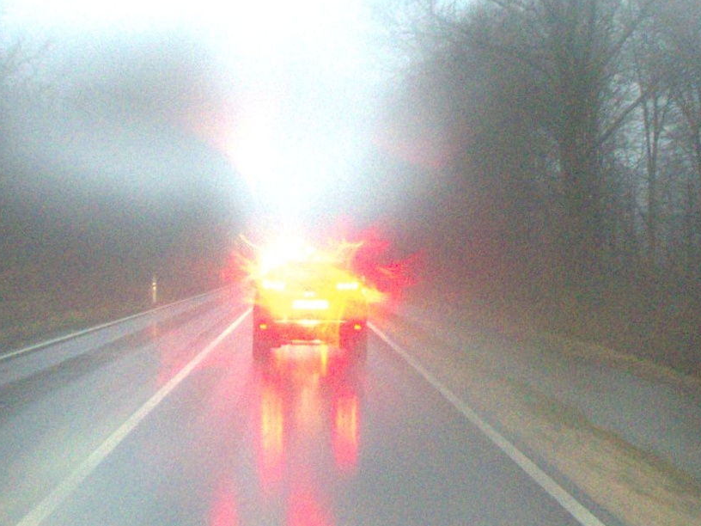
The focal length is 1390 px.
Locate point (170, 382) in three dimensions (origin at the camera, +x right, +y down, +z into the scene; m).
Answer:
(-2.19, 1.39, 16.88)

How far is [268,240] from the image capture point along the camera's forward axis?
65.1 ft

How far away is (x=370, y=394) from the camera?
20.1 meters

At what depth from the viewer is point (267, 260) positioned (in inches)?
788

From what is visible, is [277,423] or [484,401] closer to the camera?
[484,401]

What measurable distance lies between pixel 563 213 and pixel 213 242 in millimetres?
25982

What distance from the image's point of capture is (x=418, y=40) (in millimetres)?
41017

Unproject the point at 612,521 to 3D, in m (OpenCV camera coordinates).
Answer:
(1.55, 1.45, 8.22)

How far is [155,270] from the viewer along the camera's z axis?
5408cm

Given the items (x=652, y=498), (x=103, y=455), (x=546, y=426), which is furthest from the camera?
(x=546, y=426)

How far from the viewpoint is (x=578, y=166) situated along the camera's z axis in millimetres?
44025

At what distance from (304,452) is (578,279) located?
1008 inches

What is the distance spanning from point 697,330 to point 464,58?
14316 millimetres

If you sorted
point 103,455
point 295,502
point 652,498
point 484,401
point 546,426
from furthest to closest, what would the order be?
1. point 295,502
2. point 484,401
3. point 546,426
4. point 103,455
5. point 652,498

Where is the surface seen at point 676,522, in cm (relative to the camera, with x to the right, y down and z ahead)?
(200, 152, 856)

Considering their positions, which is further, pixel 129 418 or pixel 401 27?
pixel 401 27

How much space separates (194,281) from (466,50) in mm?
23460

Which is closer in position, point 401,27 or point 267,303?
point 267,303

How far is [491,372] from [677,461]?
336 inches

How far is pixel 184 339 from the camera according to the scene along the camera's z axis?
19.8 metres

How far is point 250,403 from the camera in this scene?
20.0 meters

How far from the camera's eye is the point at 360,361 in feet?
66.0

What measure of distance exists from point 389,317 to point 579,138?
82.3 feet
